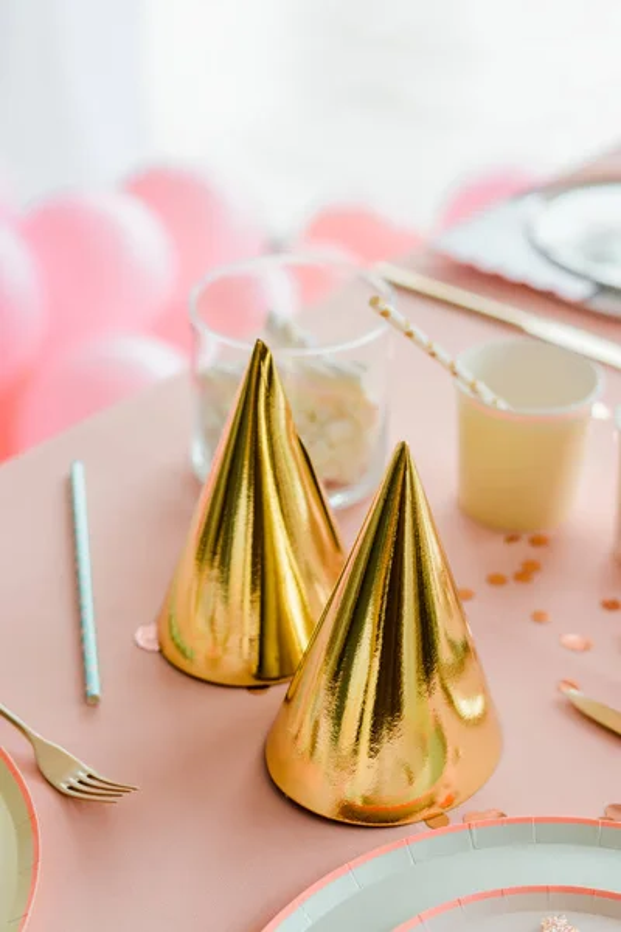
Edge to edge, how wide is the striped paper straw at [84, 584]? Reply in plain English.
=> About 6 mm, judging by the image.
Measure the paper cup at [523, 434] for me, longest side. Reply in plain English.
=> My estimate is 97 mm.
Exceeds 30 mm in width: the paper cup at [523, 434]?
=> yes
How long is the large gold cone party hat at [387, 679] please? Reply in plain English.
=> I make the large gold cone party hat at [387, 679] about 156 mm.
The gold striped straw at [437, 353]: how wide? Reply in plain English.
=> Probably around 7 mm.
How far off is the pink balloon at [90, 382] from whoever took this picture? Reply in plain English.
=> I'd estimate 1405 mm.
